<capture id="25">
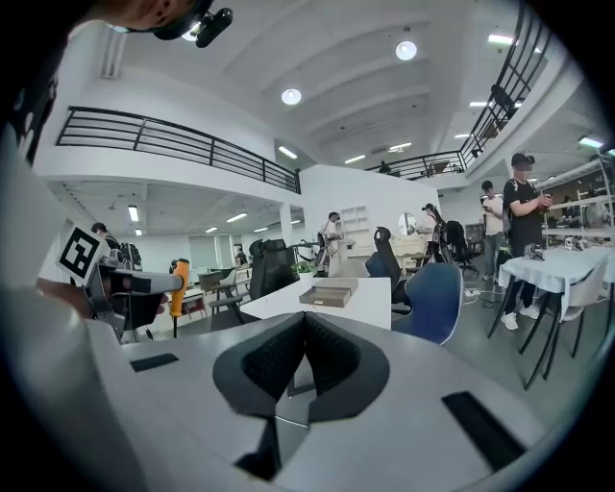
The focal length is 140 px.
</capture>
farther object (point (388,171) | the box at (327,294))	Point (388,171).
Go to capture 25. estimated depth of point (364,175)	3.7 m.
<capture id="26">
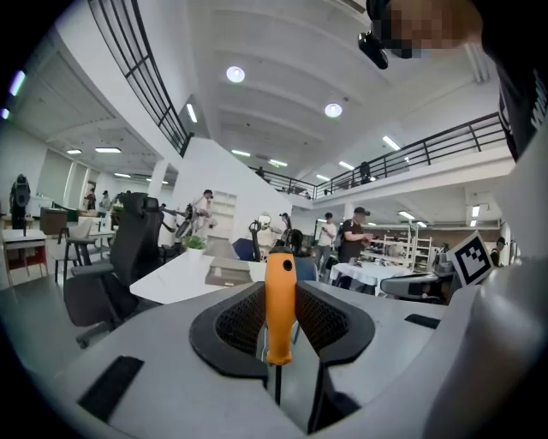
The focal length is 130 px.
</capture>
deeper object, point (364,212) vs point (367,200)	Point (367,200).
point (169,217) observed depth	2.4 m.
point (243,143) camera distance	6.8 m.
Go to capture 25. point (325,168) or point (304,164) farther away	Point (304,164).
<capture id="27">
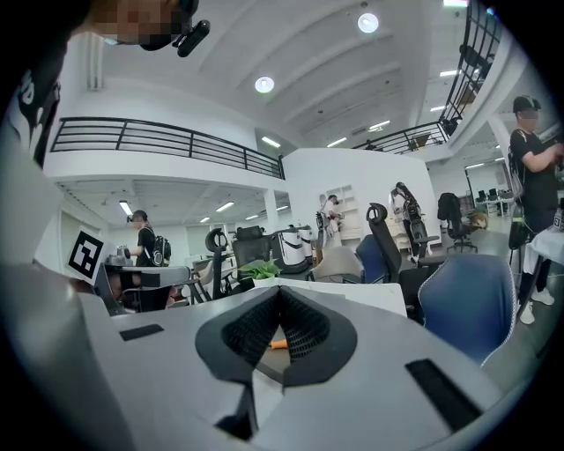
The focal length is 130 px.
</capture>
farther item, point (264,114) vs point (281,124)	Point (281,124).
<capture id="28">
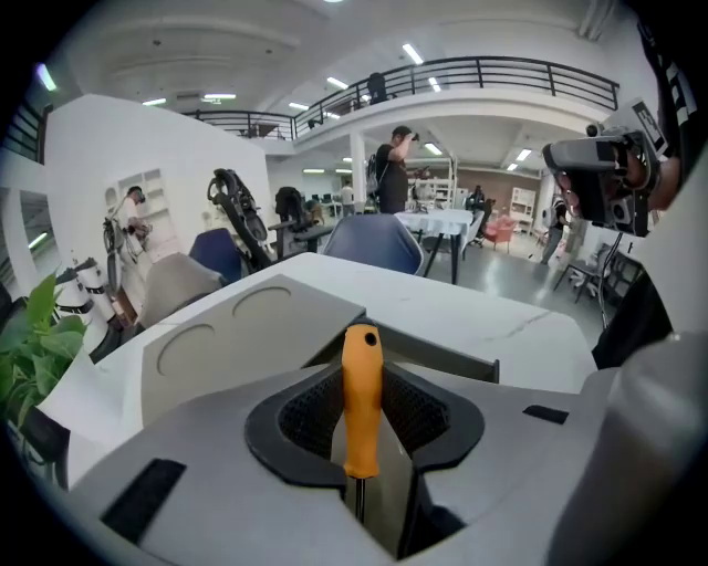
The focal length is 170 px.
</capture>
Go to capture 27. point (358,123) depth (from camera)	5.2 m.
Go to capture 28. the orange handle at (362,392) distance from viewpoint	0.1 m.
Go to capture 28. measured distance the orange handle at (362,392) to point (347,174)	6.3 m.
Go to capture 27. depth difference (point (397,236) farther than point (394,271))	1.7 m.
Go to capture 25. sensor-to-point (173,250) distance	5.3 m.
